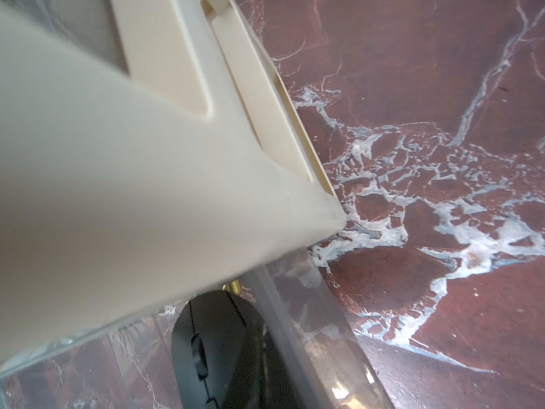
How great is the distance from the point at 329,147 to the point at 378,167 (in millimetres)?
42

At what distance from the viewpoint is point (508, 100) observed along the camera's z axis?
159 millimetres

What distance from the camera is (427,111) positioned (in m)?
0.176

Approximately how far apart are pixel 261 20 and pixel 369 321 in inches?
11.02

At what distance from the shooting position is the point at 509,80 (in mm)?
160

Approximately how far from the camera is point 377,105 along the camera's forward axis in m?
0.189

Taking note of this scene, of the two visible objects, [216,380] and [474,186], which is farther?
[474,186]

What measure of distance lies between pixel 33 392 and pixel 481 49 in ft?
2.362

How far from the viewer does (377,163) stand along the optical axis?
0.612ft

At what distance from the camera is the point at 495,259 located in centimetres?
15.7

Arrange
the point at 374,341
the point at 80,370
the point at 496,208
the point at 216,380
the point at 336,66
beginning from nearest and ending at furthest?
the point at 216,380
the point at 496,208
the point at 374,341
the point at 336,66
the point at 80,370

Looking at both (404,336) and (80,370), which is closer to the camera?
(404,336)

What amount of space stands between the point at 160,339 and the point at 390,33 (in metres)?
0.366

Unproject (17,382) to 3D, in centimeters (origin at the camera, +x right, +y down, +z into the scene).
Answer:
(-47.8, 31.1, 40.1)

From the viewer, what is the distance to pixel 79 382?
32.5 cm

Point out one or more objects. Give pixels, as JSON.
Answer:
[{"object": "clear drawer", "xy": [307, 318]}]

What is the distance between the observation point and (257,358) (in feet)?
0.239

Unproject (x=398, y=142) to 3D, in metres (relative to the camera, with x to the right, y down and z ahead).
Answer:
(0.095, -0.044, 0.182)
